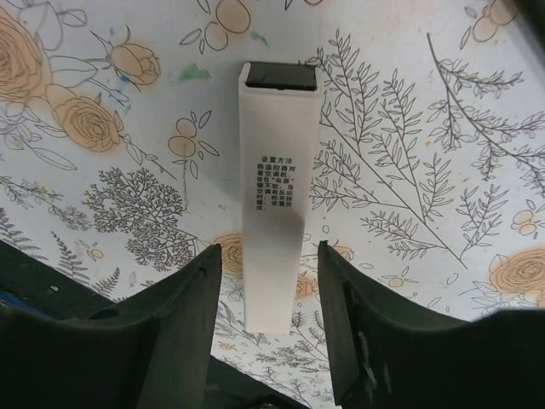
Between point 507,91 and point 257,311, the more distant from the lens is point 257,311.
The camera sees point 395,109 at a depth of 13.9 cm.
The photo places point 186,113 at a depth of 14.5 cm.
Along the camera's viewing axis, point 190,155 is 15.8 cm out.
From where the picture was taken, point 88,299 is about 24.4 cm away.
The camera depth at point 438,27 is 11.9 cm.
